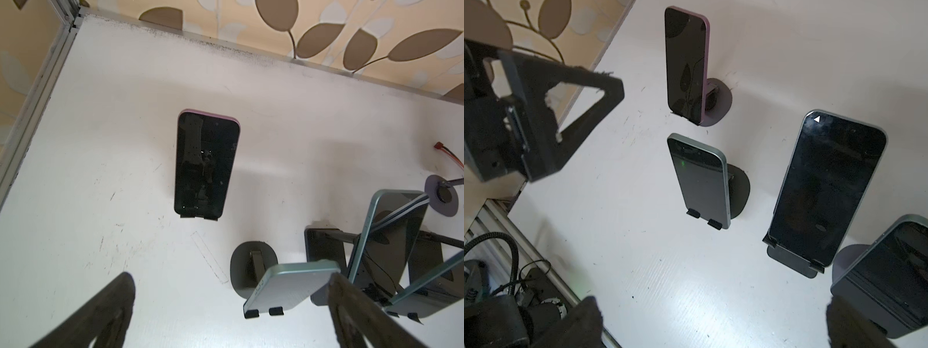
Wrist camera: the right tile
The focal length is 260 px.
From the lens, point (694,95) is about 38.1cm away.
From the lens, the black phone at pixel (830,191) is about 24.1cm away.
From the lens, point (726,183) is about 28.4cm away.
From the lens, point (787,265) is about 35.3cm away.
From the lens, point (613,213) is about 48.4cm away.
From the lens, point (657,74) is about 51.4cm away.
